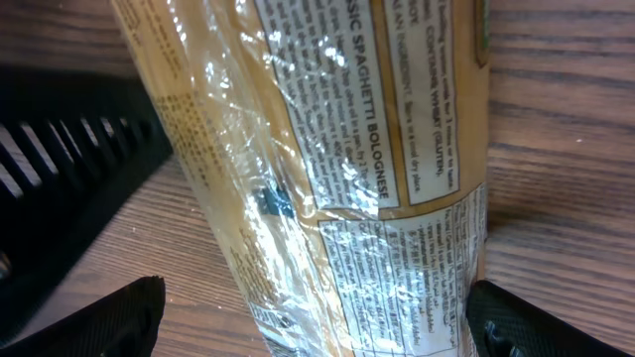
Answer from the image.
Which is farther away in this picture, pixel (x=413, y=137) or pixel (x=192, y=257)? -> pixel (x=192, y=257)
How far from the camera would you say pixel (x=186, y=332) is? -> 19.5 centimeters
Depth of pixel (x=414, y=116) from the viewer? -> 6.2 centimeters
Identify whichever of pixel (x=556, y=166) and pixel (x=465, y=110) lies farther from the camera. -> pixel (x=556, y=166)
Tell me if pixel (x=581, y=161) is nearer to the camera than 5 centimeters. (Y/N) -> N
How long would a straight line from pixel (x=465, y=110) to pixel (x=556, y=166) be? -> 4.3 centimeters
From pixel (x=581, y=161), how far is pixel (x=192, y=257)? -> 15.3 centimeters
